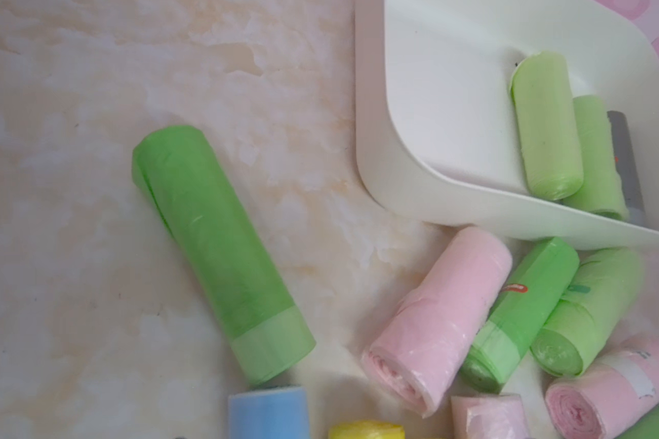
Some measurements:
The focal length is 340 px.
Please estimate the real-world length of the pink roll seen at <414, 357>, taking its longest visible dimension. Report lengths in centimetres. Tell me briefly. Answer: About 13.6 cm.
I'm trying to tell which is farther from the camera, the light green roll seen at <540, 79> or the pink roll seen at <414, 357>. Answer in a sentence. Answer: The light green roll is the more distant one.
